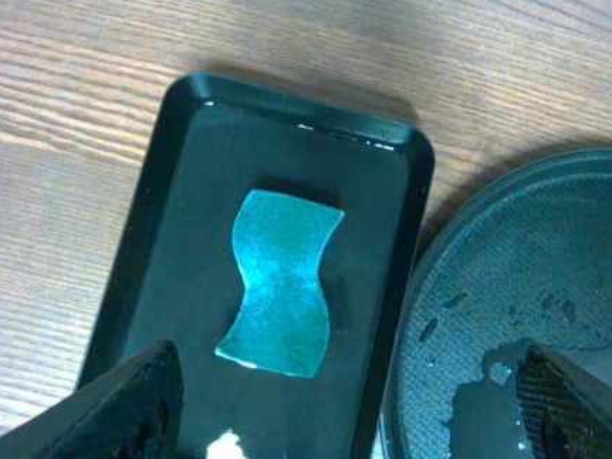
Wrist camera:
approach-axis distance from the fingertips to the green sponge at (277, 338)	160 mm
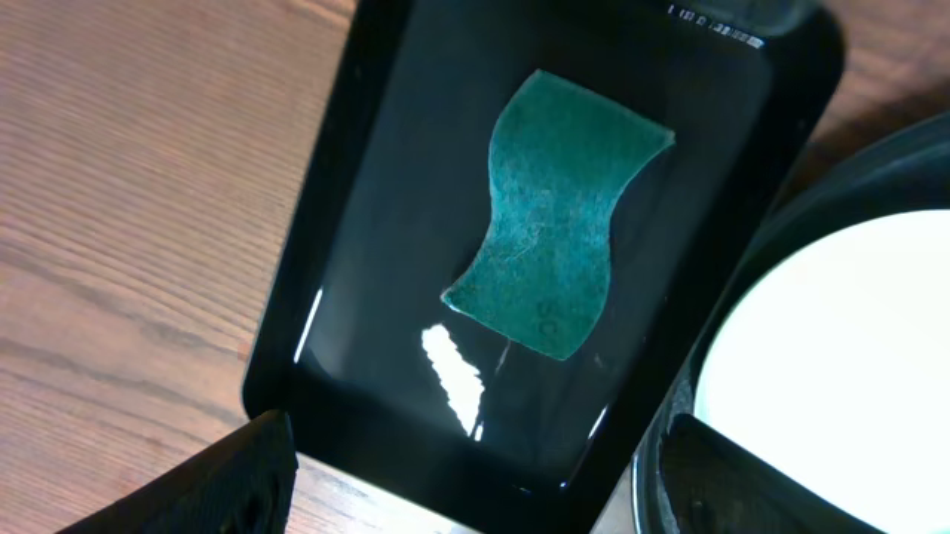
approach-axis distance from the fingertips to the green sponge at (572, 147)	137 mm
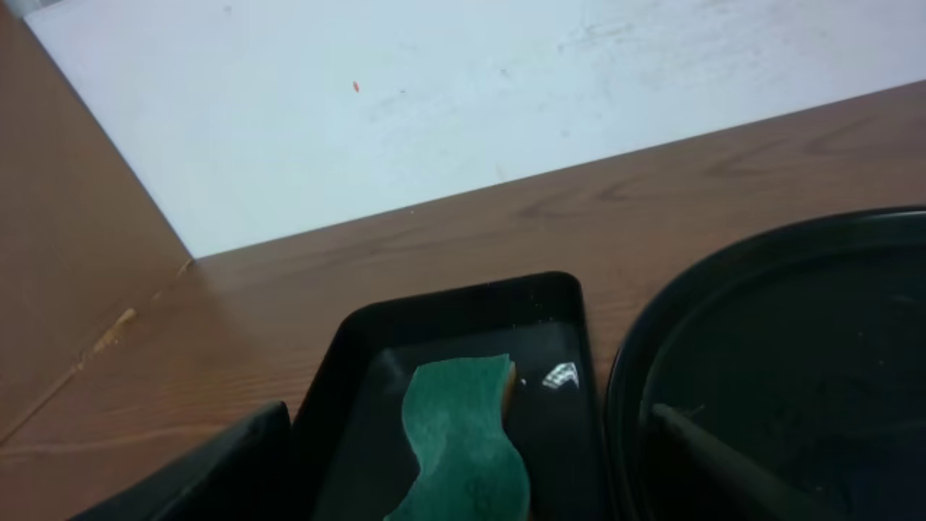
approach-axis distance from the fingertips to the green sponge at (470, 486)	88 mm
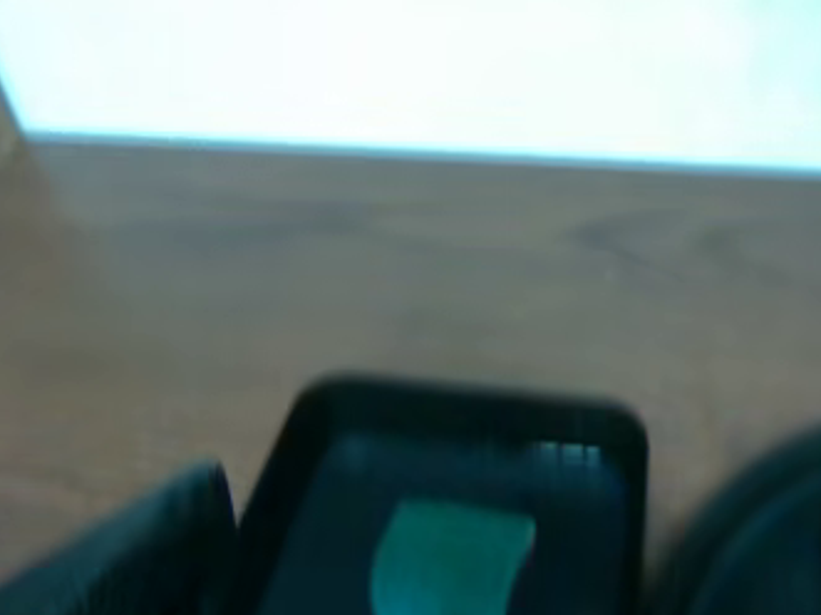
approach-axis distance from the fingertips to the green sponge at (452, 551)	191 mm
